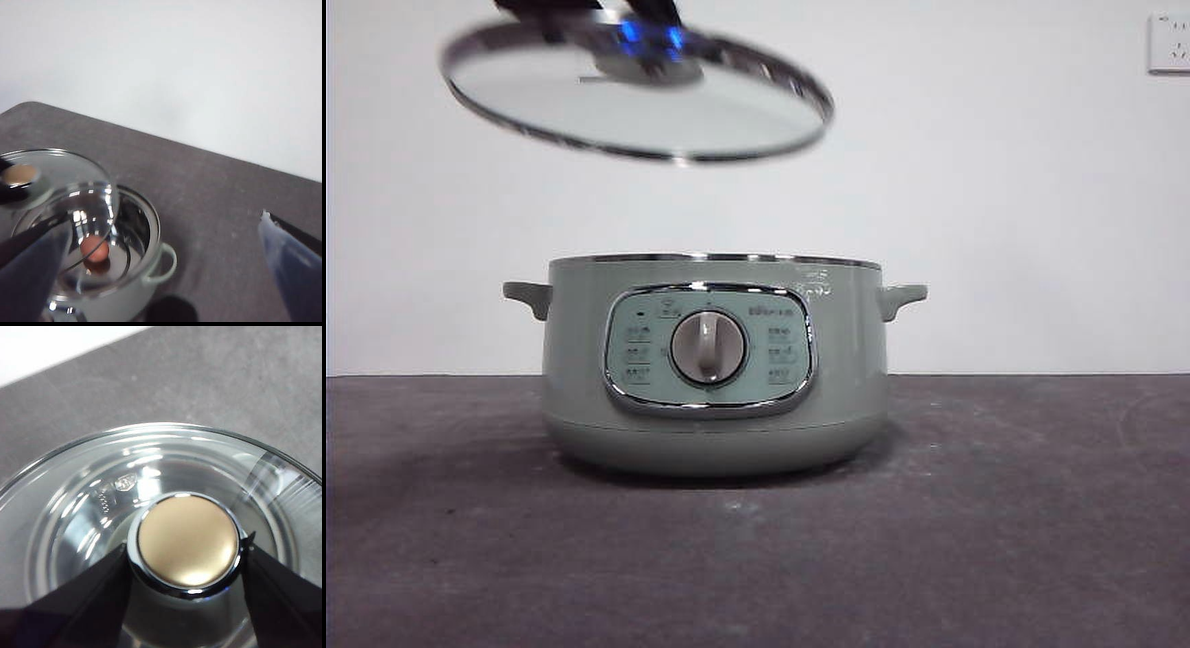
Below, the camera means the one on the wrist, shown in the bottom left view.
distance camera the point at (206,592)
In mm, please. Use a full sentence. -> From the lens, the point at (206,592) is about 99 mm away.
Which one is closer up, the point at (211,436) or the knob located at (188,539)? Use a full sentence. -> Of the point at (211,436) and the knob located at (188,539), nearest the camera position is the knob located at (188,539).
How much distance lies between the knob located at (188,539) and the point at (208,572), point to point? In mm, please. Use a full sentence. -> Measured in 3D, the distance from the knob located at (188,539) to the point at (208,572) is 14 mm.
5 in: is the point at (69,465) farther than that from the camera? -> Yes.
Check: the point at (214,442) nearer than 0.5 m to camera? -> Yes.
